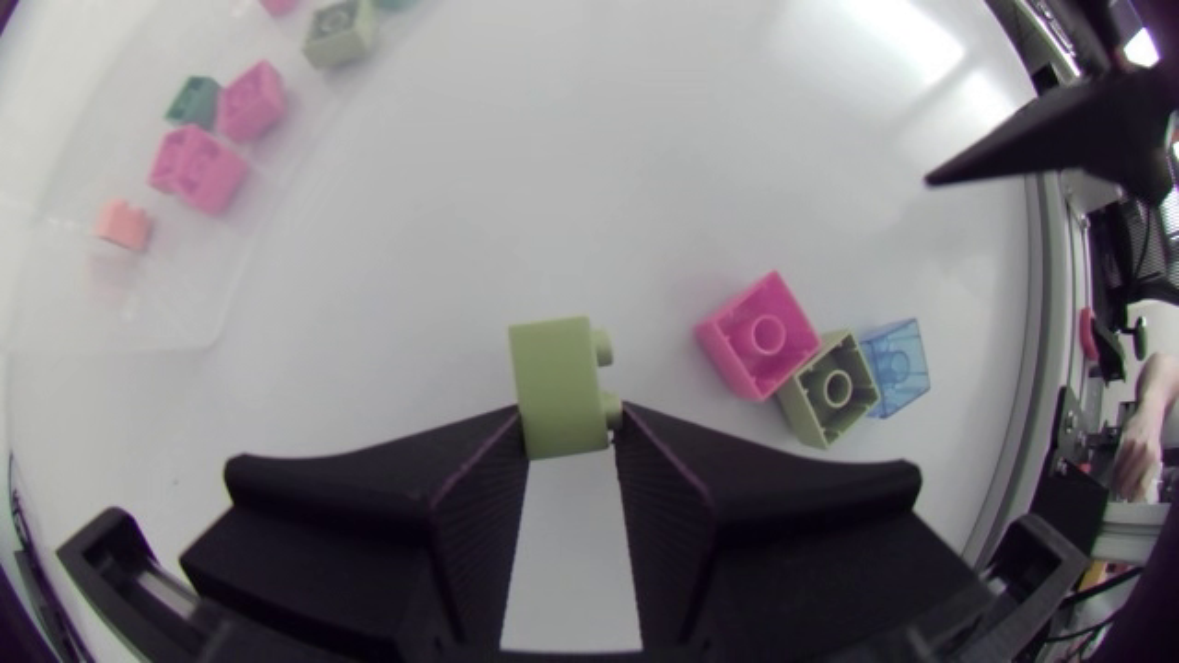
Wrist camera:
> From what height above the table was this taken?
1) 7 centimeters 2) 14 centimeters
2
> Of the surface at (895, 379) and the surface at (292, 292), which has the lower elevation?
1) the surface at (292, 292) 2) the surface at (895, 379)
1
